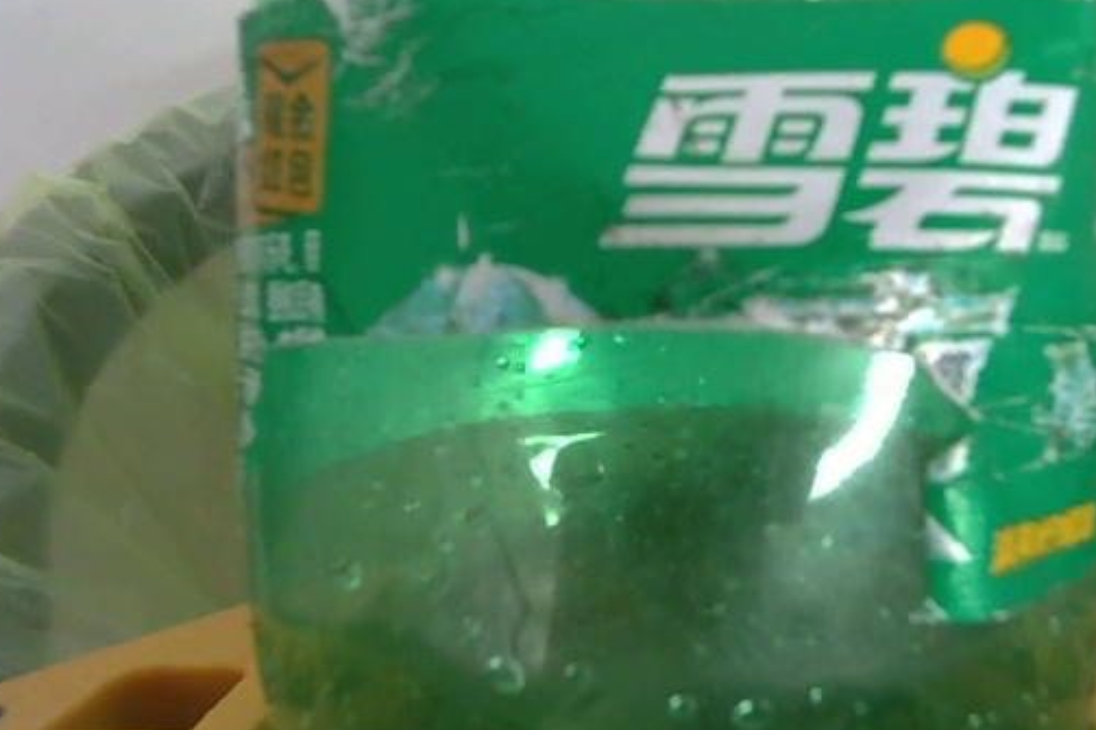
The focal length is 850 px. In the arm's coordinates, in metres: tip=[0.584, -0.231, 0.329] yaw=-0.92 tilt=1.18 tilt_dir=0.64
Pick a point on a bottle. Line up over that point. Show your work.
Bottle: at (687, 144)
Spot straight below the gripper: (663, 603)
Offset right in the image ≈ 0.000 m
Offset up in the image ≈ 0.005 m
Image right, in the arm's axes = (cos(yaw), sin(yaw)) = (cos(-0.92), sin(-0.92)) = (0.606, -0.796)
Image up, in the arm's axes = (-sin(yaw), cos(yaw)) = (0.796, 0.606)
Move = offset right × image right + offset up × image up = 0.000 × (0.606, -0.796) + 0.005 × (0.796, 0.606) = (0.004, 0.003) m
Goal = tip + move = (0.584, -0.231) + (0.004, 0.003) = (0.588, -0.228) m
Length of the move = √(0.004² + 0.003²) = 0.005 m
Lined up before moving (within 0.02 m)? 0.005 < 0.02, so yes
